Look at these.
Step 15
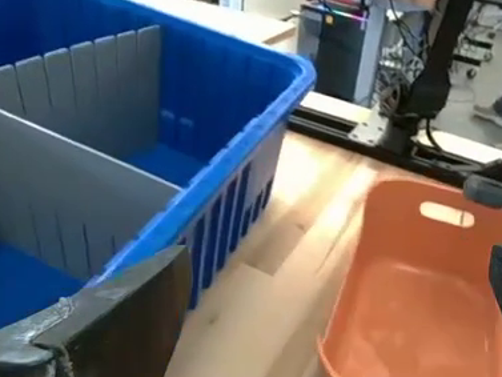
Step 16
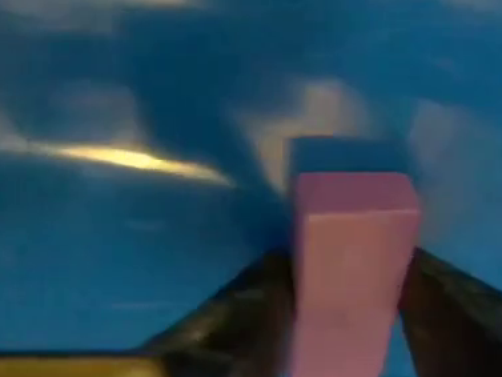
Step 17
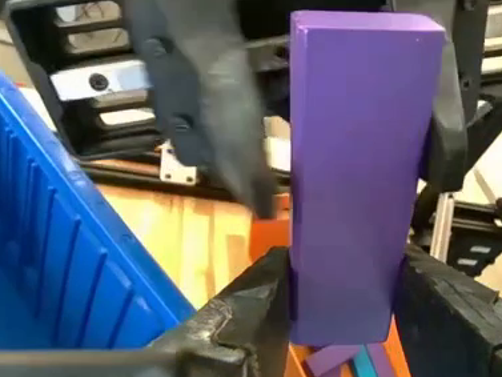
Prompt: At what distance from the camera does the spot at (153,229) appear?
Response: It's 59.3 cm away.

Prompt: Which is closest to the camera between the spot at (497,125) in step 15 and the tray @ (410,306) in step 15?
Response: The closer one is the tray @ (410,306) in step 15.

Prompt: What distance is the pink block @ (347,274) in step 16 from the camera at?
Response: Somewhere near 9.1 cm.

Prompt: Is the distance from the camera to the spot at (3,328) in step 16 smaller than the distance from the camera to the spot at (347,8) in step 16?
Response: no

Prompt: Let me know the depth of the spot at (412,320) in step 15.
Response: Depth: 46.3 cm.

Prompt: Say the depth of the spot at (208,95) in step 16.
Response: About 8.5 cm.

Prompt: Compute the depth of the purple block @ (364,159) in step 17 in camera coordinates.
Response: About 8.3 cm.

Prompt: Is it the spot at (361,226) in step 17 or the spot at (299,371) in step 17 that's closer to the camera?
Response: Should be the spot at (361,226) in step 17.

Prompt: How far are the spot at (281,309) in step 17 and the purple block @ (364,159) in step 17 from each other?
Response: Estimated: 3.3 cm.

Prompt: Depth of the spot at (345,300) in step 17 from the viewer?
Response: Depth: 10.0 cm.

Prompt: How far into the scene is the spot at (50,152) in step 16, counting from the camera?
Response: 9.3 cm, roughly.

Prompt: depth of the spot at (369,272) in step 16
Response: Somewhere near 9.2 cm.

